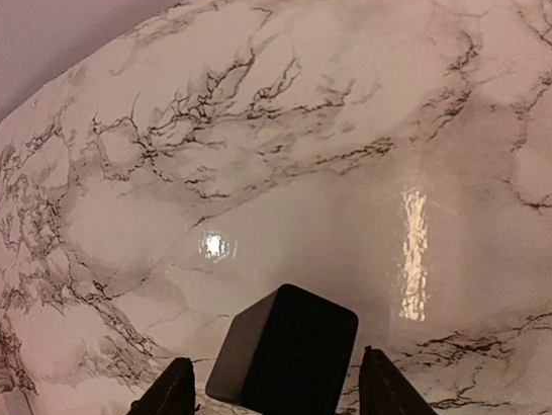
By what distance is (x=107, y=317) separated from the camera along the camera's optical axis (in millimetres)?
196

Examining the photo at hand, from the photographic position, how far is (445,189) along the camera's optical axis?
0.112 metres

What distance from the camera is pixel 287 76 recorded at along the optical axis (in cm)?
15.1

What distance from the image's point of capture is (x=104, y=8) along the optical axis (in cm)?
22.4

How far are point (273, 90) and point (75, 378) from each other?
0.801ft

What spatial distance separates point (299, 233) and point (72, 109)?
0.243m

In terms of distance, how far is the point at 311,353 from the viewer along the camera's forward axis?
9.2 centimetres

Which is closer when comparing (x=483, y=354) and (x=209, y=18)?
(x=483, y=354)

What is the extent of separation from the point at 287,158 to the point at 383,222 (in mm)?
49

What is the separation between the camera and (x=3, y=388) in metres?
0.270

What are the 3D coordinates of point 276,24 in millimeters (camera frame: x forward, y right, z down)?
(159, 1, -91)

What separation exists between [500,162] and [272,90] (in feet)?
0.335

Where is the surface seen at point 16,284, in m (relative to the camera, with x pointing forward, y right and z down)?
(0.288, -0.269, 0.083)

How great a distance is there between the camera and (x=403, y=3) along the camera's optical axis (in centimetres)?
12.6

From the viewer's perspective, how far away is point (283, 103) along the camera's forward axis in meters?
0.150

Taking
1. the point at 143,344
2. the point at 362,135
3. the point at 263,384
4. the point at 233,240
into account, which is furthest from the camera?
the point at 143,344

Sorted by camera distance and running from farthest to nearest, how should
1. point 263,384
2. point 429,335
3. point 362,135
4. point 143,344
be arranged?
point 143,344, point 362,135, point 429,335, point 263,384

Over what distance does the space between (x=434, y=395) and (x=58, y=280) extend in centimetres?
26.4

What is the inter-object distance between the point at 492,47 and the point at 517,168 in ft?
0.159

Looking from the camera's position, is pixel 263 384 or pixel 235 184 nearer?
pixel 263 384

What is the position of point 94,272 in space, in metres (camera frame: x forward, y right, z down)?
(0.208, -0.120, 0.044)

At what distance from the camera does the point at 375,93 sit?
12.9 centimetres

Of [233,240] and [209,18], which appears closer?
[233,240]
